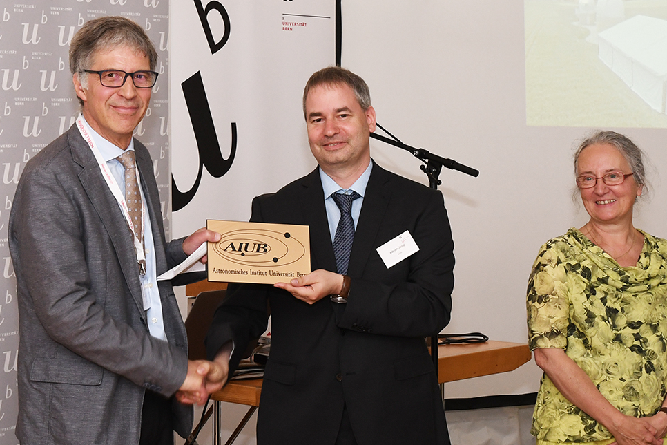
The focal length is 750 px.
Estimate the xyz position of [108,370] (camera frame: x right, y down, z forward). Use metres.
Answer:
(-0.53, 0.35, 1.80)

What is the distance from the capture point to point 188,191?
4112 millimetres

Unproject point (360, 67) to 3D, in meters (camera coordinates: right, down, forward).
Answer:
(0.16, -0.95, 4.63)

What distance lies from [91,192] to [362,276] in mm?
712

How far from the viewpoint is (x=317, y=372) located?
1.98m

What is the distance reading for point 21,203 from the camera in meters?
1.81

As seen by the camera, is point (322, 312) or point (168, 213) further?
point (168, 213)

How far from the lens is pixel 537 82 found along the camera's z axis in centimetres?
490

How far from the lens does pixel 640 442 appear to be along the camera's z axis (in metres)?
2.19

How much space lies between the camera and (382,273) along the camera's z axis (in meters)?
2.02

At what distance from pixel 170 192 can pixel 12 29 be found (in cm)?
109

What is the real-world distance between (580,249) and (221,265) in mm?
1160

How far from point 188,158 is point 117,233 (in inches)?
91.2

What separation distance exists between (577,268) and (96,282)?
55.9 inches

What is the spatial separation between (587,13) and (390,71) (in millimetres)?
1420

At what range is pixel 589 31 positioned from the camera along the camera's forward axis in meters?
4.95

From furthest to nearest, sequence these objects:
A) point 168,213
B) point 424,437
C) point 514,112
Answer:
1. point 514,112
2. point 168,213
3. point 424,437

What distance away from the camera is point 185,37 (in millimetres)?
4119

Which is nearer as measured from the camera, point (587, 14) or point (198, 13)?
point (198, 13)

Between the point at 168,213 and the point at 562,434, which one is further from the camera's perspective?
the point at 168,213

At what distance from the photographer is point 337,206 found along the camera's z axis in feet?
6.97

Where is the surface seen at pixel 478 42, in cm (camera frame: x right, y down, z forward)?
(93, -115, 483)

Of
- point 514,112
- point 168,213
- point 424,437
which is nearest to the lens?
point 424,437
